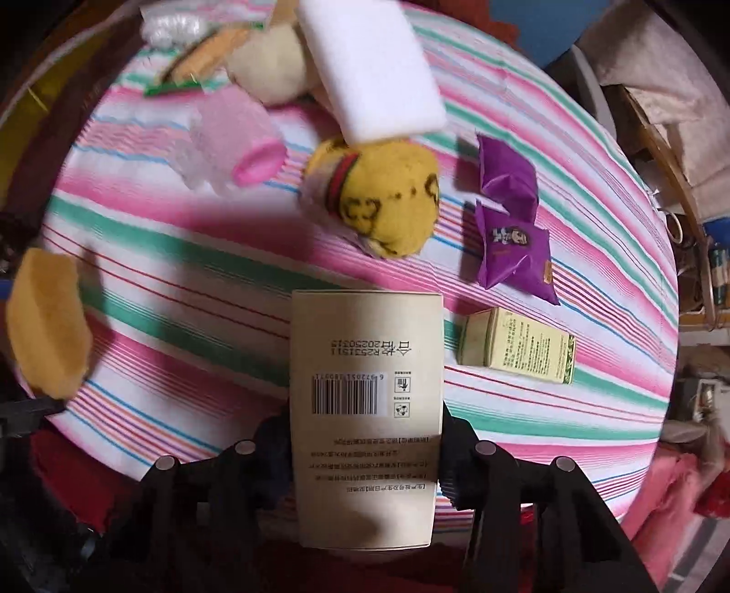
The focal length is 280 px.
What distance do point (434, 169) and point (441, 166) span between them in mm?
59

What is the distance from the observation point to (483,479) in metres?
0.068

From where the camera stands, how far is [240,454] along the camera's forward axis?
7.4 centimetres

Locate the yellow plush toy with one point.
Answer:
(378, 200)

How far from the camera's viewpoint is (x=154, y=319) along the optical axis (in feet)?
0.412

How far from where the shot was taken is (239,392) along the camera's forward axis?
0.132 m

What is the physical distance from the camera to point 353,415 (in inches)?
3.47

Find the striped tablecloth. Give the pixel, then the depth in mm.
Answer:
[547, 410], 166 mm

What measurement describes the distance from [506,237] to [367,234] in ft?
0.267

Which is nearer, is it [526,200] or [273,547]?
[273,547]

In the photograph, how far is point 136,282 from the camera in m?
0.124

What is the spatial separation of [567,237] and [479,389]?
15.2 cm

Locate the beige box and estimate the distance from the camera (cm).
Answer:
(365, 410), 8.8 cm

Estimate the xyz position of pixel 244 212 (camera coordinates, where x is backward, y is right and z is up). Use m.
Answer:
(-0.139, -0.067, 0.060)

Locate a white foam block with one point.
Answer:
(369, 69)

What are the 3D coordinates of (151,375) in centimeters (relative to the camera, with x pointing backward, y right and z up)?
(-12.2, -11.9, -3.1)

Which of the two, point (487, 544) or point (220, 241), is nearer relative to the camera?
point (487, 544)

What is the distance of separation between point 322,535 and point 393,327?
0.270 ft

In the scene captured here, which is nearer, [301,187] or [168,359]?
[168,359]

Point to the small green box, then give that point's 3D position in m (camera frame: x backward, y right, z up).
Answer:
(515, 351), at (-0.129, 0.078, -0.016)

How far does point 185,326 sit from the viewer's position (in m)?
0.129

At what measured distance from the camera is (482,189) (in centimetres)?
15.1
